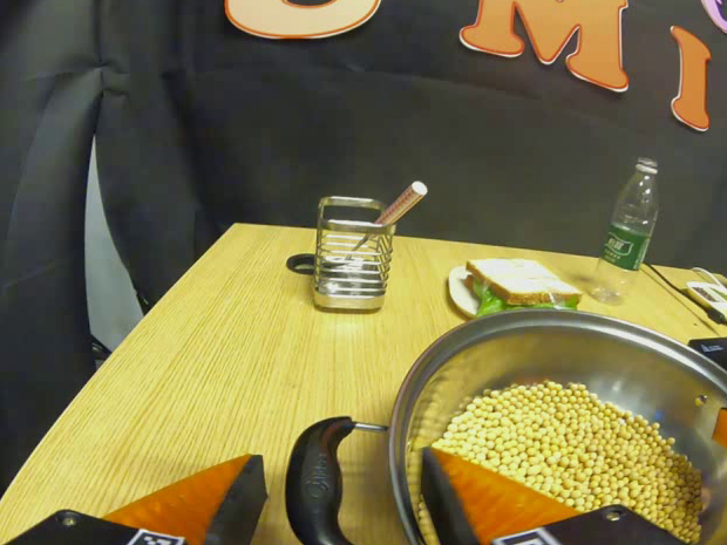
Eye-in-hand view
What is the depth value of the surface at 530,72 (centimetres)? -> Estimated at 55.0 centimetres.
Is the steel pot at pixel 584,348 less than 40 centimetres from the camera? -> yes
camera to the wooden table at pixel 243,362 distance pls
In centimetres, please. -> About 27.5 centimetres from the camera.
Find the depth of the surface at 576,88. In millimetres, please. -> Its depth is about 553 millimetres.
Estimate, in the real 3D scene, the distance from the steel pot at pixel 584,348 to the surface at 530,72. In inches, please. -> About 22.9 inches apart.
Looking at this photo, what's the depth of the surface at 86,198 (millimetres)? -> That's 523 millimetres.
